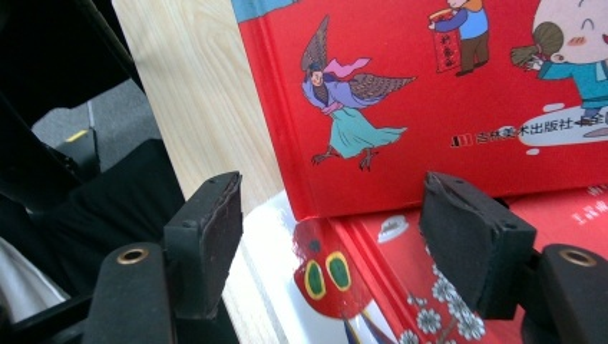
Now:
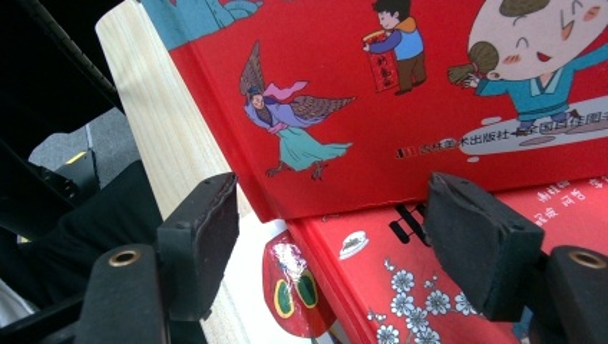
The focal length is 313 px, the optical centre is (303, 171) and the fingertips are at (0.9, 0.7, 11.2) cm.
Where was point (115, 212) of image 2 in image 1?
[130, 189]
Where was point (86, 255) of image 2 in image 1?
[99, 231]
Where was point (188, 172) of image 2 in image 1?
[211, 151]
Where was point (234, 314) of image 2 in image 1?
[261, 295]
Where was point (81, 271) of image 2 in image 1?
[94, 246]
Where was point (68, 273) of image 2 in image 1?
[80, 247]
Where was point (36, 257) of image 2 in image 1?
[48, 229]
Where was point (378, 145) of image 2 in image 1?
[433, 131]
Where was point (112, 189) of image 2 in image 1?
[122, 167]
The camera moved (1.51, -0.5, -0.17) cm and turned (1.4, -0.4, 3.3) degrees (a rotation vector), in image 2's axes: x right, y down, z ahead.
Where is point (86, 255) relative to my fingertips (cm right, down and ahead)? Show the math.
In image 1: (99, 231)
Lens distortion: small
With the camera's turn undone = (99, 231) rotated by (-1.4, 0.4, -3.3) degrees = (105, 250)
Disparity in x = 105 - 86 = 19 px
Pixels from centre = 105 - 303 = -198 px
Depth = (focal length * move right - pixels from centre * move ahead) / disparity = (313 * 1.51 - (-198) * (-0.17)) / 19 = (472.63 - 33.66) / 19 = 438.97 / 19 = 23.1 cm
Right of the camera ~ -16.2 cm
Down from the camera ~ 6.3 cm
Offset = (right, down, depth) - fingertips = (-16.2, 6.3, 23.1) - (0.9, 0.7, 11.2) = (-17.1, 5.6, 11.9) cm
Between the fingers? no
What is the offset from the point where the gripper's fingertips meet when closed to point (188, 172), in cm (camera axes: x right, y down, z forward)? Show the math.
In image 1: (211, 151)
Lens distortion: small
With the camera's turn undone = (211, 151) rotated by (-1.4, 0.4, -3.3) degrees = (213, 164)
Disparity in x = 213 - 188 = 25 px
Pixels from centre = 213 - 303 = -90 px
Depth = (focal length * move right - pixels from centre * move ahead) / disparity = (313 * 1.51 - (-90) * (-0.17)) / 25 = (472.63 - 15.3) / 25 = 457.33 / 25 = 18.3 cm
Right of the camera = (x - centre x) * depth / focal length = (188 - 303) * 18.3 / 313 = -6.7 cm
Down from the camera = (y - centre y) * depth / focal length = (172 - 171) * 18.3 / 313 = 0.1 cm
Offset = (right, down, depth) - fingertips = (-6.7, 0.1, 18.3) - (0.9, 0.7, 11.2) = (-7.6, -0.6, 7.1) cm
Between the fingers? no
